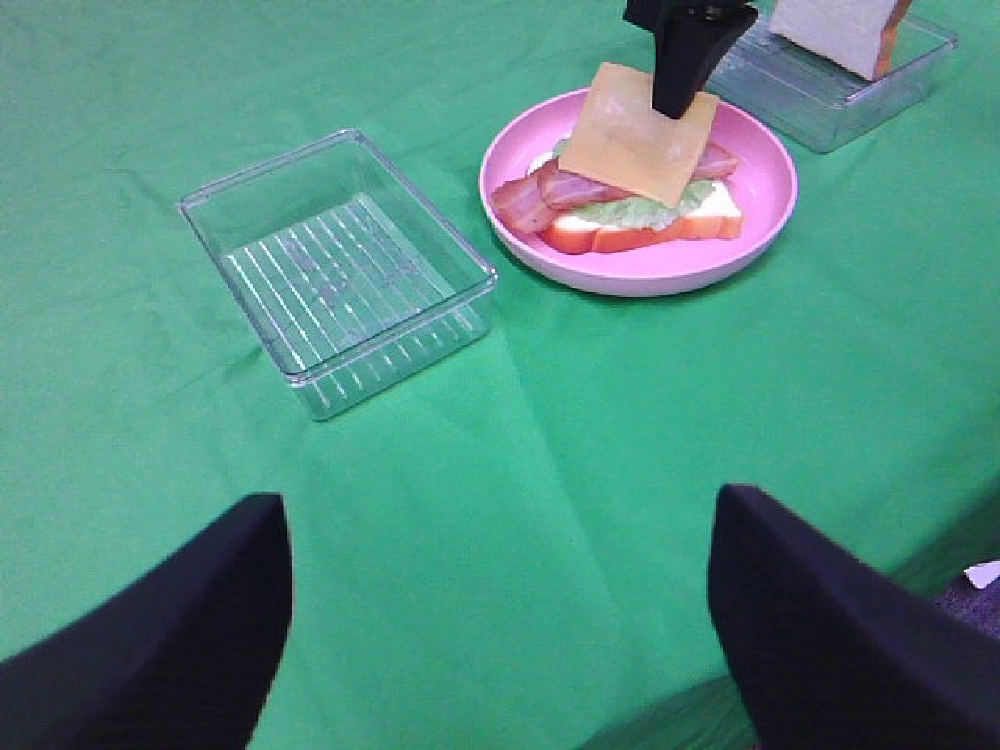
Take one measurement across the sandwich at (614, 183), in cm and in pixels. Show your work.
Real span ≈ 12.5 cm
Endpoints: (608, 64), (618, 250)
Span in the image = √((618 - 608)² + (250 - 64)²) = 186 px
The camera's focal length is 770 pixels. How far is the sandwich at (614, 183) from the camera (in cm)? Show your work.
Depth = focal length × real span / span in the image = 770 × 12.5 / 186 = 51.7 cm
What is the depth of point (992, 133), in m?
0.574
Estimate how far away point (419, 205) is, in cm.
49.2
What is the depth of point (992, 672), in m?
0.070
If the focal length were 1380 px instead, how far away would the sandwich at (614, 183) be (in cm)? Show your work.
Depth = focal length × real span / span in the image = 1380 × 12.5 / 186 = 92.7 cm
